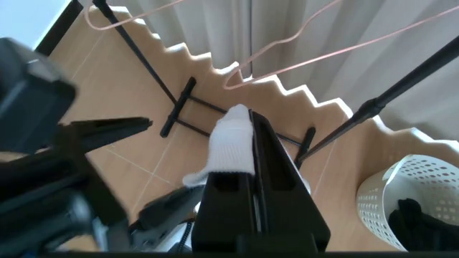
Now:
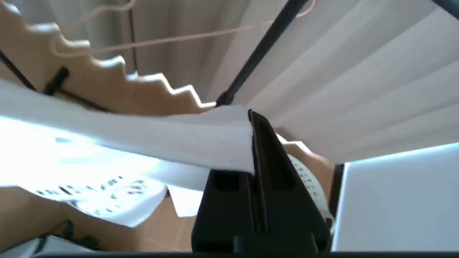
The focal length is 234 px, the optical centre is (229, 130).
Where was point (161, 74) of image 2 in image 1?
[275, 76]
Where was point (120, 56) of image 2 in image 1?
[236, 63]
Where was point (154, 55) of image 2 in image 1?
[269, 57]
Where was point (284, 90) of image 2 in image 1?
[432, 81]
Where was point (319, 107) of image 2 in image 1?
out of view
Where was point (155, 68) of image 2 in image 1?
[269, 69]
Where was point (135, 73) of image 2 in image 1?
[250, 76]
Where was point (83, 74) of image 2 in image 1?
[206, 82]
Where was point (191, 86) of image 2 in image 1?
[305, 86]
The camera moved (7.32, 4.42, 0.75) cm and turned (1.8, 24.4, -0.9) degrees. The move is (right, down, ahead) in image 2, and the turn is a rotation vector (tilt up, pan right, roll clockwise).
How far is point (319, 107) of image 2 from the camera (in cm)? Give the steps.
Match in image 1: out of view, so can't triangulate
Depth by eye ≈ 106.2 cm
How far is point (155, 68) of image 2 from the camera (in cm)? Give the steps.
Match in image 1: (269, 69)
Lens distortion: small
Corrected for the turn = (269, 69) rotated by (-1.8, -24.4, 0.9) degrees = (169, 76)
Disparity in x = 169 - 155 = 14 px
Pixels from centre = 169 - 229 = -60 px
Depth = (focal length × move right - pixels from centre × move ahead) / disparity = (234 × 7.32 - (-60) × 0.75) / 14 = (1712.88 - (-45)) / 14 = 1757.88 / 14 = 125.6 cm
